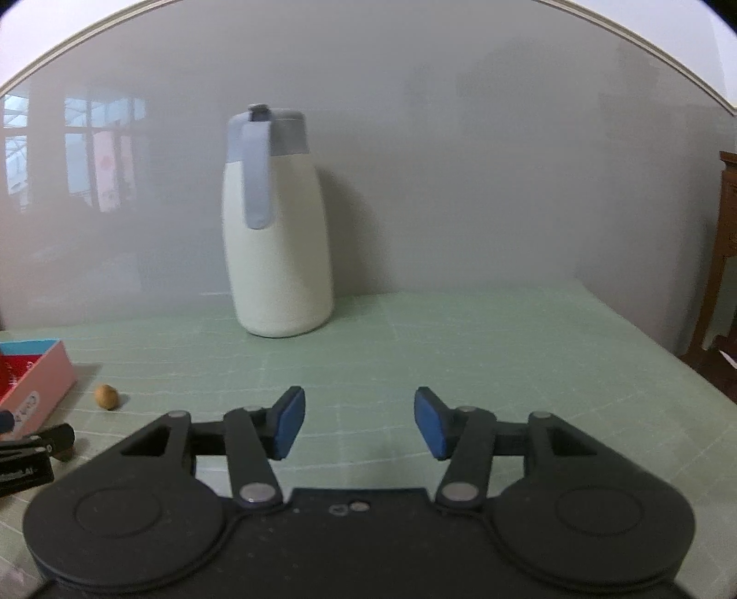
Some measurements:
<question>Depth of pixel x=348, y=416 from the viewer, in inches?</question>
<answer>11.3 in</answer>
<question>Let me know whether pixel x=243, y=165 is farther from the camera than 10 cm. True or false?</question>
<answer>true</answer>
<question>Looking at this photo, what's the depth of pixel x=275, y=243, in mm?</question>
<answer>365 mm</answer>
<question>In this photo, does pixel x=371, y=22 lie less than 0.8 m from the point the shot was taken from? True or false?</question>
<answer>true</answer>
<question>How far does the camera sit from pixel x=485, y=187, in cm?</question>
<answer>48.8 cm</answer>
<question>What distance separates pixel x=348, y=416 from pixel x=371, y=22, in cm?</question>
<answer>52.7 cm</answer>
